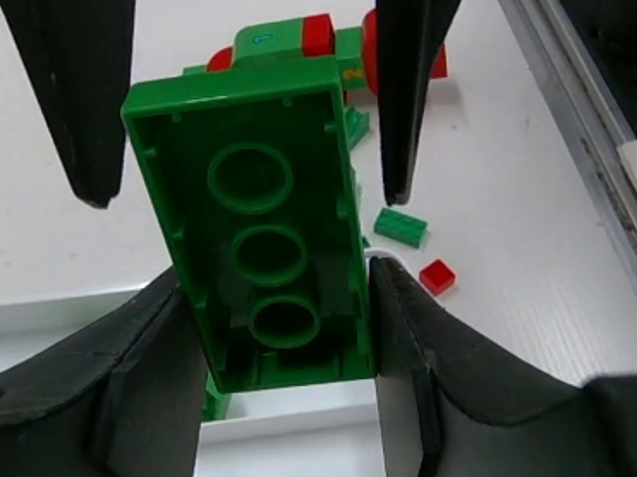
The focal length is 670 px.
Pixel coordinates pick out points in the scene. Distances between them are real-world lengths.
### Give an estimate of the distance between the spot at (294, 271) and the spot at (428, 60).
4.5 cm

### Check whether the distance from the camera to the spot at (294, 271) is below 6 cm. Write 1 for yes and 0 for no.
0

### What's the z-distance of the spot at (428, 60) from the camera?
11.9 cm

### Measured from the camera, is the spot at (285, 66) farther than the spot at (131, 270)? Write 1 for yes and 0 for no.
0

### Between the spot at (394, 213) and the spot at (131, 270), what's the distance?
17.6 cm

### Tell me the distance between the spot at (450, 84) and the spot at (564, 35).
10.4 cm

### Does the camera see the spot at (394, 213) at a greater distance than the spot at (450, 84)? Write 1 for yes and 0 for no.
0

